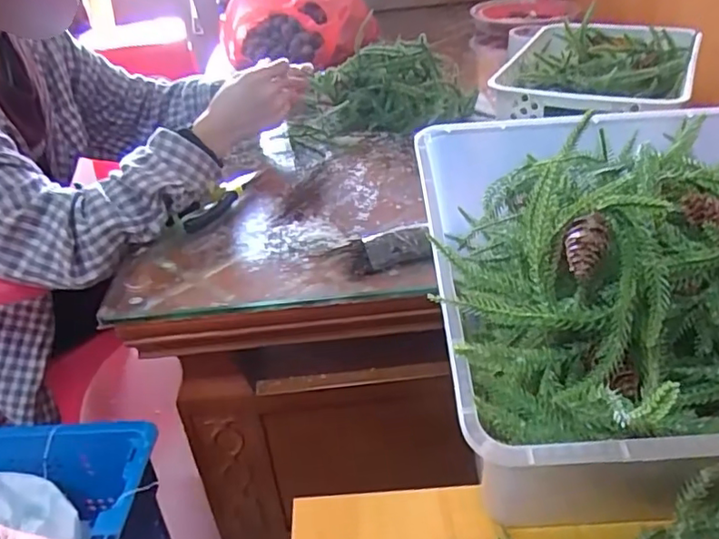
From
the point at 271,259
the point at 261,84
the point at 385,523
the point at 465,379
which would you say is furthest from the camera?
the point at 261,84

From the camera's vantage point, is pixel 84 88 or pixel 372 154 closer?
pixel 372 154

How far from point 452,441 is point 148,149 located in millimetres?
486

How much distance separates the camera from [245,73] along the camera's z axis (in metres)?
0.707

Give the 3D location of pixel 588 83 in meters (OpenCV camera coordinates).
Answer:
(0.265, -0.216, 0.687)

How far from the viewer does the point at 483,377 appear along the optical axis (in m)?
0.346

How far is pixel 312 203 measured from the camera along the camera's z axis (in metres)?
0.706

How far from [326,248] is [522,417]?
1.118 feet

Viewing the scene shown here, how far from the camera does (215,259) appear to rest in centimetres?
63.6

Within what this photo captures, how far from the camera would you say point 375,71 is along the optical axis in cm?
94.1

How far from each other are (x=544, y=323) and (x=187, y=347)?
1.256 feet

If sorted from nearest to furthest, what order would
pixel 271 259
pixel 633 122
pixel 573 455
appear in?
pixel 573 455 < pixel 633 122 < pixel 271 259

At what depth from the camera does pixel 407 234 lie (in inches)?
23.49

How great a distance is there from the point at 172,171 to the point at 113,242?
0.333 ft

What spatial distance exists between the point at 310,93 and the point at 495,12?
798 mm

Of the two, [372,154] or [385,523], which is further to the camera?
[372,154]

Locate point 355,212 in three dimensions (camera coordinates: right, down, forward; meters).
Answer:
(-0.005, -0.067, 0.701)

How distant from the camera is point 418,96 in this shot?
0.859 m

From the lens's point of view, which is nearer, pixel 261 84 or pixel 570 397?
pixel 570 397

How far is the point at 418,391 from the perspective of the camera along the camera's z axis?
67.2 centimetres

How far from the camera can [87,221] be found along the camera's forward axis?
0.636 m

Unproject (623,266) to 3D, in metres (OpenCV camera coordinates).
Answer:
(0.140, -0.002, 0.315)

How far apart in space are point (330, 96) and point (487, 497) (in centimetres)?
72.2
